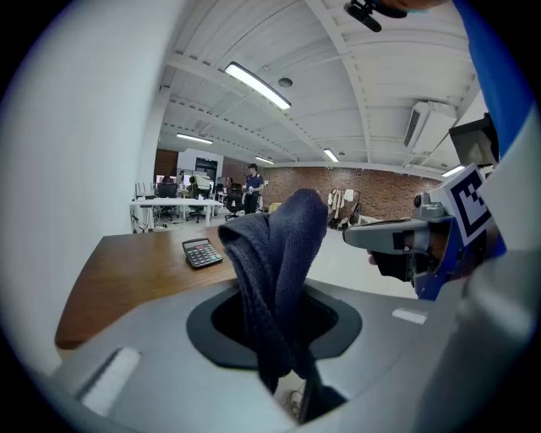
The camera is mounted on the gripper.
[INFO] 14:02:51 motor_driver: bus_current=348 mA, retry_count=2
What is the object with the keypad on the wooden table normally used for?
It is used for doing arithmetic.
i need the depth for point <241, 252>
8.9 cm
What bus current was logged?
348 mA
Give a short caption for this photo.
Gripper holding a dark cloth in an office
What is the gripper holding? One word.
Cloth
